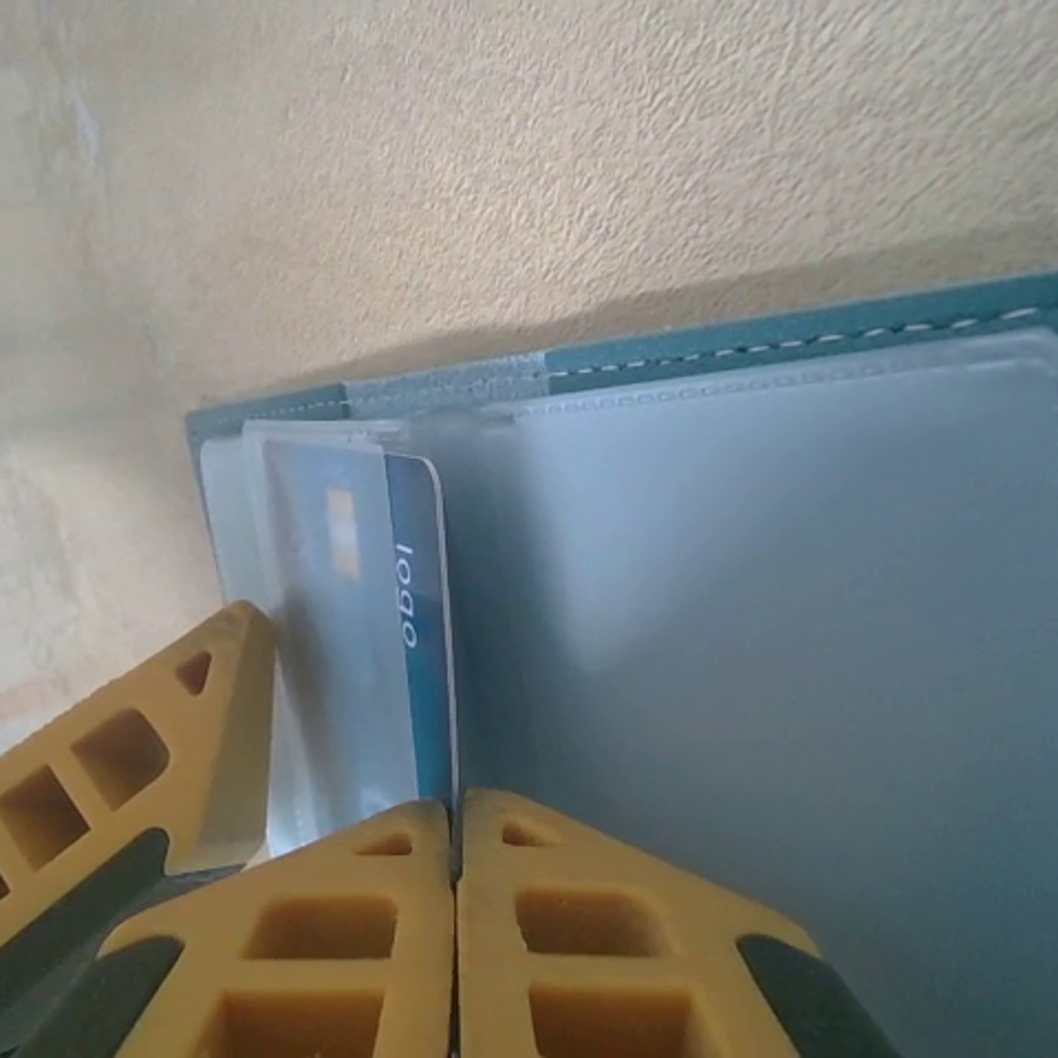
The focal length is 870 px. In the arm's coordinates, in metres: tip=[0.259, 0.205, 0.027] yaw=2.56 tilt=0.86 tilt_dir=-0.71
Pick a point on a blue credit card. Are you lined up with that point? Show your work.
Blue credit card: at (417, 638)
Going straight down, the gripper lands at: (551, 783)
Error right in the image ≈ -0.013 m
Error up in the image ≈ 0.016 m
Image right, in the arm's axes = (cos(yaw), sin(yaw)) = (cos(2.56), sin(2.56)) = (-0.836, 0.549)
Image up, in the arm's axes = (-sin(yaw), cos(yaw)) = (-0.549, -0.836)
Move = error right × image right + error up × image up = -0.013 × (-0.836, 0.549) + 0.016 × (-0.549, -0.836) = (0.002, -0.021) m
Target = tip + move = (0.259, 0.205) + (0.002, -0.021) = (0.261, 0.184) m
Length of the move = √(0.002² + (-0.021)²) = 0.021 m
Lined up (within 0.02 m)? 0.021 ≥ 0.02, so no
